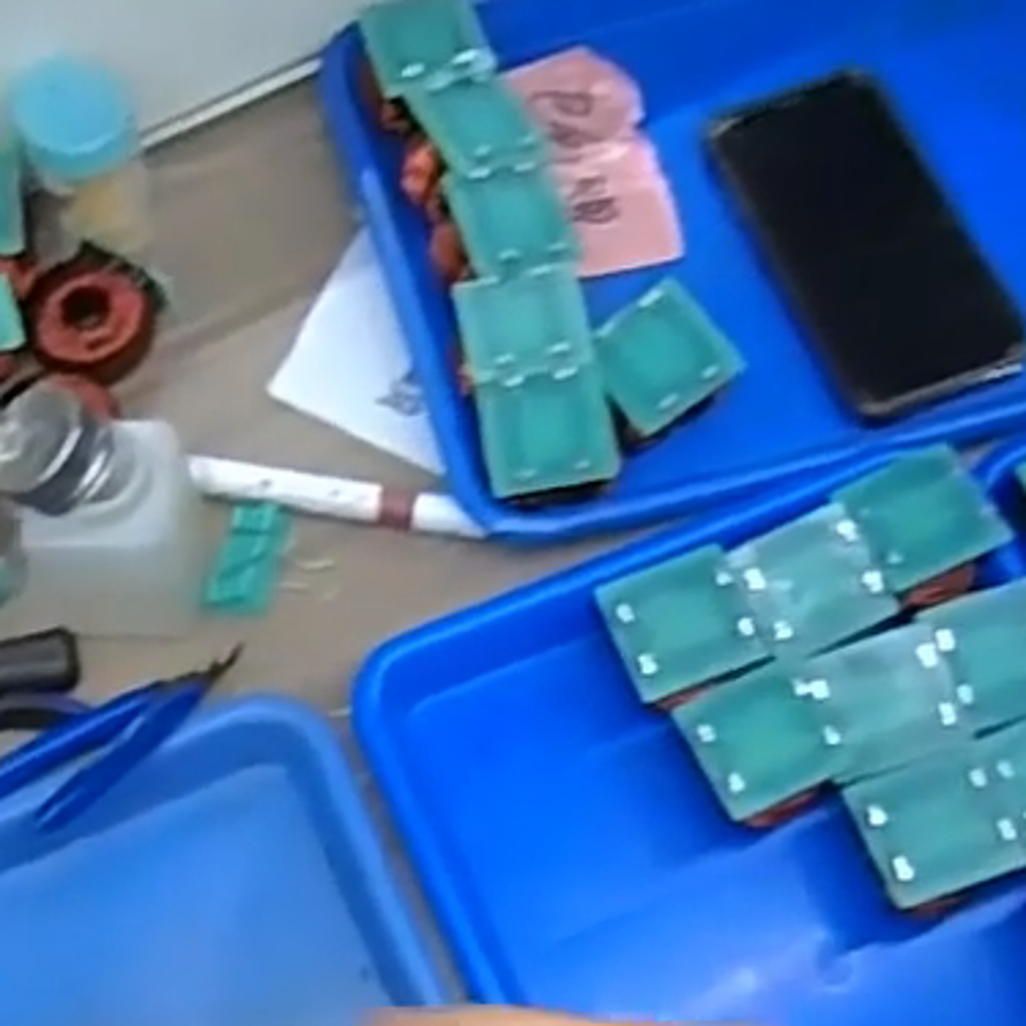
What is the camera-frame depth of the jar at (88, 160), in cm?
62.5
